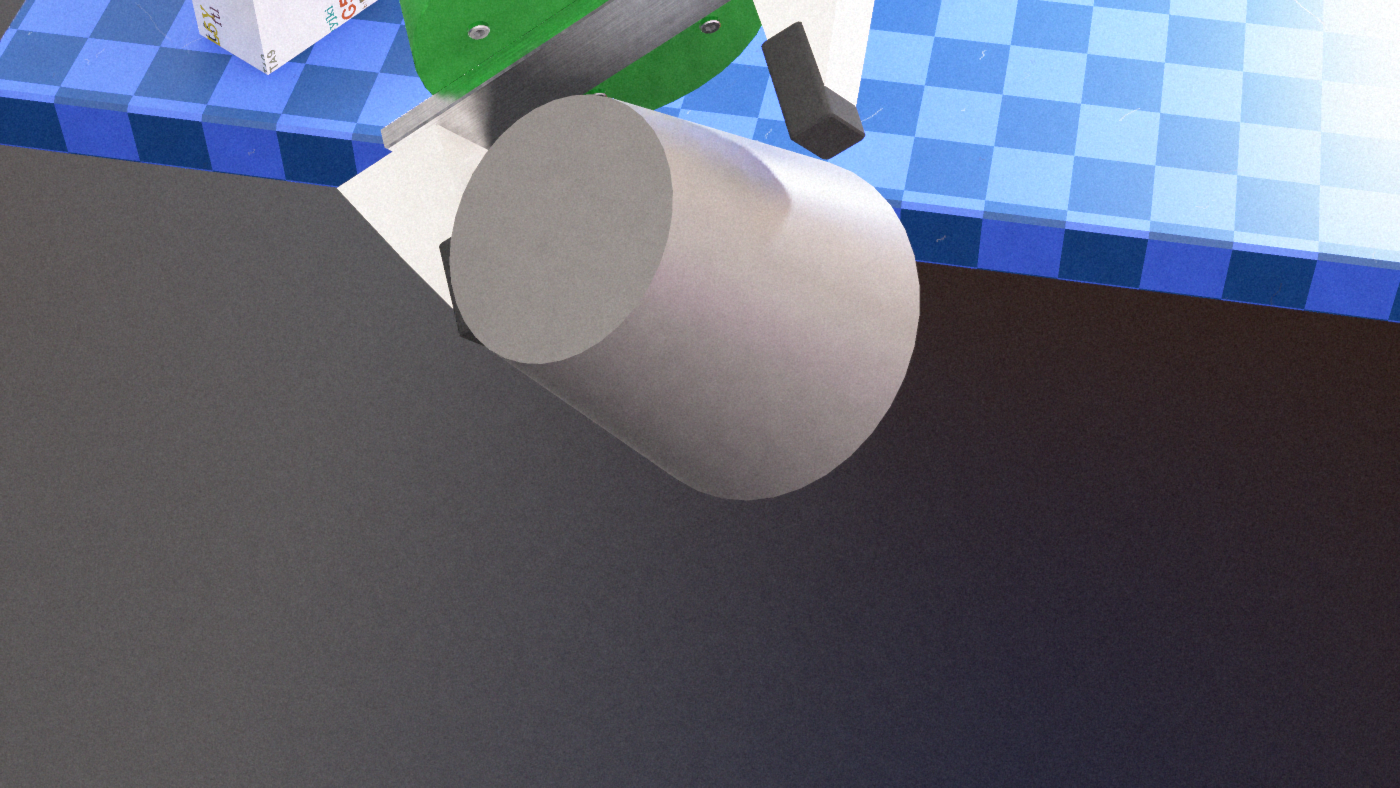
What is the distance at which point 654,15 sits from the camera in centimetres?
50.7

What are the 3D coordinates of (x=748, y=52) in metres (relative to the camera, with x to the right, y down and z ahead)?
(0.019, -0.134, 0.890)

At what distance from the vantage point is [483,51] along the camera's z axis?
513mm

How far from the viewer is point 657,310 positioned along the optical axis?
442mm

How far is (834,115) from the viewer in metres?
0.464

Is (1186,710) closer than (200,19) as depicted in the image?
No

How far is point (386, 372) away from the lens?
6.489 ft

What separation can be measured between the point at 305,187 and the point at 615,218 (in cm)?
173.4

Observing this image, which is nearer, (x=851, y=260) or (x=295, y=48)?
(x=851, y=260)

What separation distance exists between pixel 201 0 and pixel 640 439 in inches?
18.46

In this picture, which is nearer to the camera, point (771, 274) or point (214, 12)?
point (771, 274)

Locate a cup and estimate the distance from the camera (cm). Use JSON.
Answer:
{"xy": [689, 290], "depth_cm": 44.5}

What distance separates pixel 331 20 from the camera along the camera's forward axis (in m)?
0.898

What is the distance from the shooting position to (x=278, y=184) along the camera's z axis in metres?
2.140

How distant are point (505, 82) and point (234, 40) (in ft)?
1.312

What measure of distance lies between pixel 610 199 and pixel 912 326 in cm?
8.0

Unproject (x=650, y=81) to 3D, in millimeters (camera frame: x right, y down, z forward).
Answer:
(-12, -74, 540)

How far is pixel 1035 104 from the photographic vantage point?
34.15 inches
